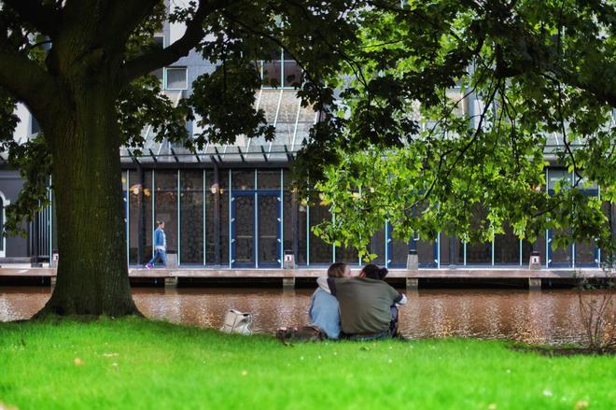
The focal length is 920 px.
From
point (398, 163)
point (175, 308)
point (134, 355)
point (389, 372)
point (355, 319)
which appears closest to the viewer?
point (389, 372)

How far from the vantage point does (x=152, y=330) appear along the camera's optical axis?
10805 millimetres

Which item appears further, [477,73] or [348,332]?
[477,73]

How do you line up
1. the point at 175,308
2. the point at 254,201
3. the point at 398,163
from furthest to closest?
1. the point at 254,201
2. the point at 175,308
3. the point at 398,163

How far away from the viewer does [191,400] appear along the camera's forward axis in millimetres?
5691

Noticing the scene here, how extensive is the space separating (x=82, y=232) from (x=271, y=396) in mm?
7048

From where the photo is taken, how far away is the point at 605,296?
35.8 feet

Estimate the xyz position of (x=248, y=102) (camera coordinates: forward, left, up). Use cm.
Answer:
(1708, 111, 191)

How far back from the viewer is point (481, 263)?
32562mm

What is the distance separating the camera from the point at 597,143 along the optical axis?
49.8 ft

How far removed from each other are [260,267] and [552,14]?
20.4 metres

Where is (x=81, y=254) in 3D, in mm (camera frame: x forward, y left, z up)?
(12070, 2983, -652)

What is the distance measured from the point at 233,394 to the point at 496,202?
438 inches

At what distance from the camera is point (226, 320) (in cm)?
1352

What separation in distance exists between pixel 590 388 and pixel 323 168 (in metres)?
9.93

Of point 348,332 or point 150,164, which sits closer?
point 348,332

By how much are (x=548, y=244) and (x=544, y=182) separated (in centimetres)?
1465

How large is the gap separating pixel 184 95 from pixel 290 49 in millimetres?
19275

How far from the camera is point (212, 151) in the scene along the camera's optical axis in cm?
3309

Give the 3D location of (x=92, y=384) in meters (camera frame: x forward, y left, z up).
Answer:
(6.66, 1.56, -1.30)

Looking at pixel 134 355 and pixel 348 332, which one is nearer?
pixel 134 355

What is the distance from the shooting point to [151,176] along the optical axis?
33.9 meters

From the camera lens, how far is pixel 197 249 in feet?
111
